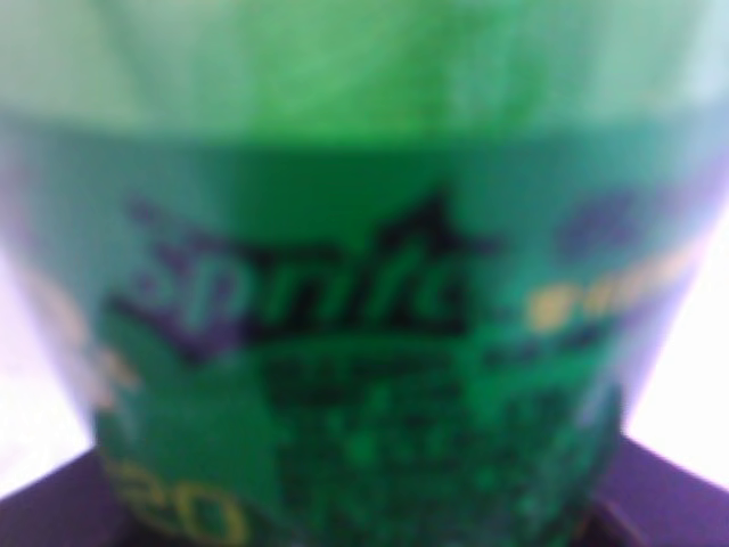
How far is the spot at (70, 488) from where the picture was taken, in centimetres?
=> The depth is 6.6 centimetres.
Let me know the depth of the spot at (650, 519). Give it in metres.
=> 0.058 metres or so.
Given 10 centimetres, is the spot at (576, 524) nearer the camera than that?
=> yes
